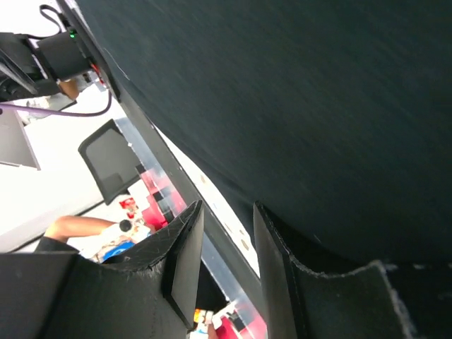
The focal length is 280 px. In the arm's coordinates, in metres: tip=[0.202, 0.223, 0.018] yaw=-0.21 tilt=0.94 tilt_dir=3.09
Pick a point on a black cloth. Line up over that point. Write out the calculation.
Black cloth: at (309, 106)
Going straight down, the gripper lands at: (248, 194)
Offset right in the image ≈ 0.021 m
Offset up in the image ≈ 0.081 m
Image right, in the arm's axes = (cos(yaw), sin(yaw)) = (cos(-0.21), sin(-0.21)) = (0.978, -0.208)
Image up, in the arm's axes = (-sin(yaw), cos(yaw)) = (0.208, 0.978)
Move = offset right × image right + offset up × image up = 0.021 × (0.978, -0.208) + 0.081 × (0.208, 0.978) = (0.037, 0.075) m
Goal = tip + move = (0.202, 0.223) + (0.037, 0.075) = (0.239, 0.298) m
Distance to move = √(0.037² + 0.075²) = 0.084 m
Lined up to begin with (within 0.02 m)? 0.084 ≥ 0.02, so no
